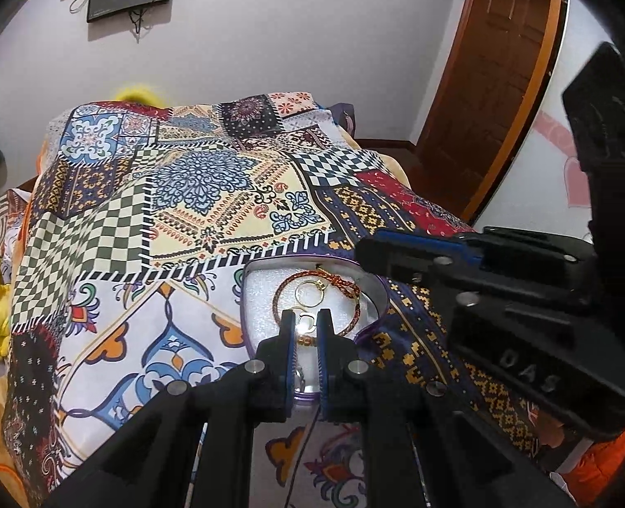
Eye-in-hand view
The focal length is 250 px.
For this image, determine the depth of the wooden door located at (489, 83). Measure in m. Approx. 1.121 m
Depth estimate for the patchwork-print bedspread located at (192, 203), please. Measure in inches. Approx. 8.9 in
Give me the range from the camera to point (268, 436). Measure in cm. Approx. 11.9 cm
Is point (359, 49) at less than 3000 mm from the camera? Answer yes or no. Yes
